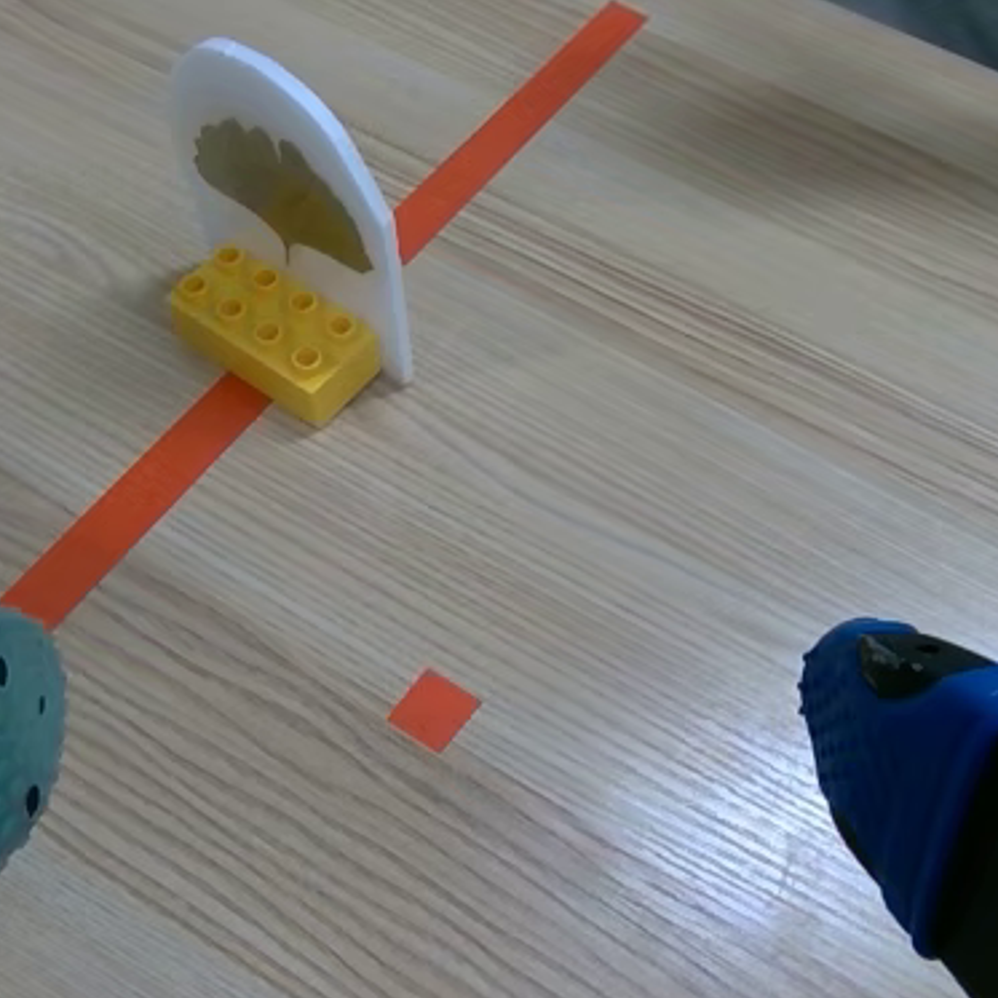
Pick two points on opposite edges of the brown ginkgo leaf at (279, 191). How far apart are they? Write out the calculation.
True span ~ 5.8 cm
Endpoints: (211, 123), (359, 271)
Span in pixels = sqrt((359 - 211)**2 + (271 - 123)**2) = 209 px
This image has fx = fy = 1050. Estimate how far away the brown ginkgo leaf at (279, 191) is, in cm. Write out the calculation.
Depth = focal length * true span / span in pixels = 1050 * 5.8 / 209 = 29.1 cm
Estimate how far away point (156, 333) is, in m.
0.358
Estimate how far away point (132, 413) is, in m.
0.342
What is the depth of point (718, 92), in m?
0.444
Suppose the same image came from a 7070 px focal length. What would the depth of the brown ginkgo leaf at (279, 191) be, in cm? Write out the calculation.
Depth = focal length * true span / span in pixels = 7070 * 5.8 / 209 = 196.2 cm
